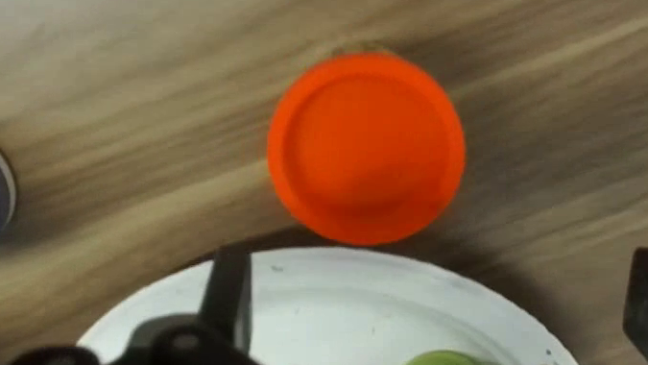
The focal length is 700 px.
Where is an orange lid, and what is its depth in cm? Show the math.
Pixel: (368, 134)
Opposite edges: (268, 148), (464, 148)
Span in the image = 464 − 268 = 196 px
True span ≈ 5.0 cm
Depth = focal length × true span ÷ span in the image = 700 × 5.0 ÷ 196 = 17.9 cm
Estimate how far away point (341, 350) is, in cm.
26.5
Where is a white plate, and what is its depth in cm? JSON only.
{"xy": [355, 307], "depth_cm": 25.7}
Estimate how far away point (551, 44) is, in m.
0.221
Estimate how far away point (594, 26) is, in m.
0.218
